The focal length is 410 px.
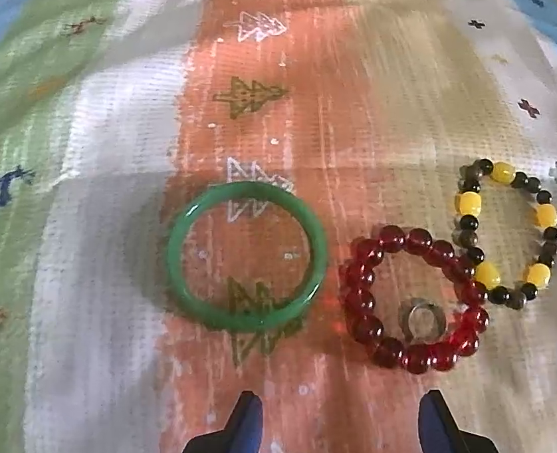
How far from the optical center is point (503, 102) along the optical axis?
24.5cm

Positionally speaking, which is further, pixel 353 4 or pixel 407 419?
pixel 353 4

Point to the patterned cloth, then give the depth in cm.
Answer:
(1, 197), 19.3 cm

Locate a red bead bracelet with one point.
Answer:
(362,299)

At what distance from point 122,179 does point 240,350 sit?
10.7 centimetres

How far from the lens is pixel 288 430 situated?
147 millimetres

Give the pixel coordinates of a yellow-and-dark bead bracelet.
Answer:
[547, 215]

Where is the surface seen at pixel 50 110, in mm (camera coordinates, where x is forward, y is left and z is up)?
(222, 144, 78)

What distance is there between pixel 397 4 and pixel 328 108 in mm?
159

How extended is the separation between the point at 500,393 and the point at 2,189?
282mm

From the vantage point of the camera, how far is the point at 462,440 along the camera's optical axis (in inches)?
3.06

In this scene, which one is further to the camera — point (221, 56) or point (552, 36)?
point (552, 36)

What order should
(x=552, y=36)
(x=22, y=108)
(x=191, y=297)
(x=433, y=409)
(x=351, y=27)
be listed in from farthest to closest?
(x=552, y=36), (x=351, y=27), (x=22, y=108), (x=191, y=297), (x=433, y=409)

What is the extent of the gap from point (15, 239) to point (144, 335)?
0.09 meters

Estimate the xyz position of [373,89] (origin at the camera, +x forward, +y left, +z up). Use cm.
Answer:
(24.2, -5.6, 8.7)

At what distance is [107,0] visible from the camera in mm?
290

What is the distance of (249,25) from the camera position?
0.879ft

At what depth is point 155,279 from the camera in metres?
0.18

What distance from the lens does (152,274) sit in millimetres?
177

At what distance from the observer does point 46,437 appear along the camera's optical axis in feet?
0.45

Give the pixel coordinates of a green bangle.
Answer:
[177, 264]

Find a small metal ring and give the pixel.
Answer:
(405, 322)
